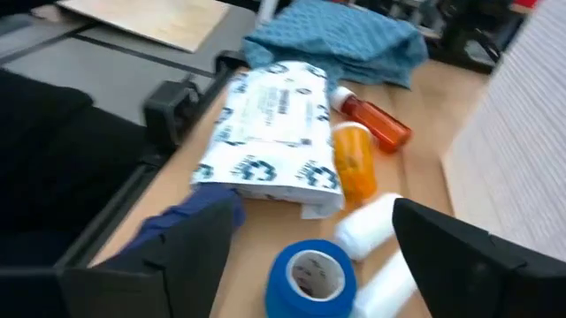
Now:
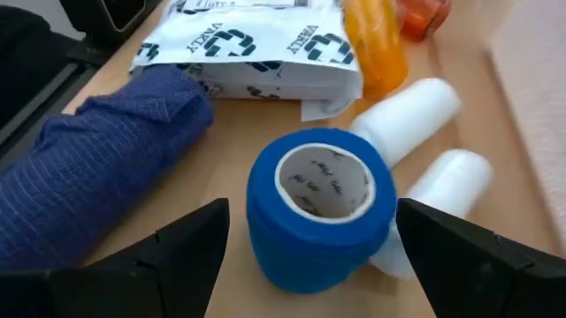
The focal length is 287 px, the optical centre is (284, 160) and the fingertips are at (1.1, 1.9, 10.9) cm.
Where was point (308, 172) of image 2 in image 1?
[306, 265]
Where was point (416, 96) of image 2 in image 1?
[382, 207]
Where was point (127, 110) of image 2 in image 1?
[193, 217]
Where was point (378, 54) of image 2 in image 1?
[357, 175]
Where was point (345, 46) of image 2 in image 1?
[333, 175]
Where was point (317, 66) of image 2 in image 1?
[315, 190]
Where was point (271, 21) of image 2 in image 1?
[286, 156]
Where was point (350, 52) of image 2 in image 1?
[336, 180]
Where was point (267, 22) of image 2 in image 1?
[283, 156]
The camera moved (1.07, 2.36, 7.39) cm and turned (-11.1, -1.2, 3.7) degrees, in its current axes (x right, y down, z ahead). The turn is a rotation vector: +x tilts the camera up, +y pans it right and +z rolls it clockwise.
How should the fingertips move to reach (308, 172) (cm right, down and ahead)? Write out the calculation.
Same point in image 1: (306, 265)
Lens distortion: small
Without the rotation = (306, 265) rotated by (11.1, 1.2, -3.7) degrees = (316, 204)
Parallax in y = 204 − 172 = 32 px
Pixels from centre = 204 − 160 = 44 px
Depth = (focal length × move down − pixels from centre × move ahead) / parallax = (287 × 2.36 − 44 × 7.39) / 32 = (677.32 − 325.16) / 32 = 352.16 / 32 = 11.0 cm
Right of the camera = (x − centre x) × depth / focal length = (308 − 284) × 11.0 / 287 = 0.9 cm
Down from the camera = (y − centre y) × depth / focal length = (172 − 160) × 11.0 / 287 = 0.5 cm
Offset = (right, down, depth) − fingertips = (0.9, 0.5, 11.0) − (1.1, 1.9, 10.9) = (-0.2, -1.4, 0.1) cm
Between the fingers? maybe
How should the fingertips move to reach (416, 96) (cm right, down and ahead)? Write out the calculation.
Same point in image 1: (382, 207)
Lens distortion: small
Without the rotation = (382, 207) rotated by (11.1, 1.2, -3.7) degrees = (389, 145)
Parallax in y = 145 − 96 = 49 px
Pixels from centre = 145 − 160 = -15 px
Depth = (focal length × move down − pixels from centre × move ahead) / parallax = (287 × 2.36 − (-15) × 7.39) / 49 = (677.32 − (-110.85)) / 49 = 788.17 / 49 = 16.1 cm
Right of the camera = (x − centre x) × depth / focal length = (416 − 284) × 16.1 / 287 = 7.4 cm
Down from the camera = (y − centre y) × depth / focal length = (96 − 160) × 16.1 / 287 = -3.6 cm
Offset = (right, down, depth) − fingertips = (7.4, -3.6, 16.1) − (1.1, 1.9, 10.9) = (6.3, -5.5, 5.2) cm
Between the fingers? no
